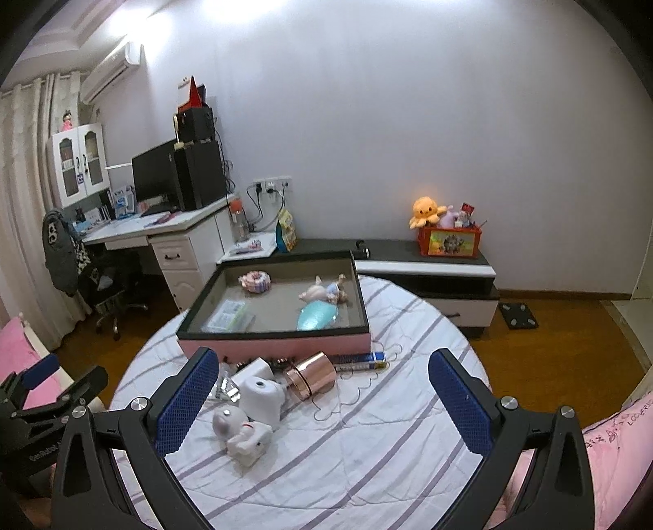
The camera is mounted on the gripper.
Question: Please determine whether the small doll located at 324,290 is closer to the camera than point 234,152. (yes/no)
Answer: yes

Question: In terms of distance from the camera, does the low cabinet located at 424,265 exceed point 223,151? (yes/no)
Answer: no

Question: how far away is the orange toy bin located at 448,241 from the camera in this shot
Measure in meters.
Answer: 1.167

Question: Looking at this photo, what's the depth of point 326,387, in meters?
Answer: 0.300

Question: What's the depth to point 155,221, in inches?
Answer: 46.8

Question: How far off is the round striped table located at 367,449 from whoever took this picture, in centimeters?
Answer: 22.1

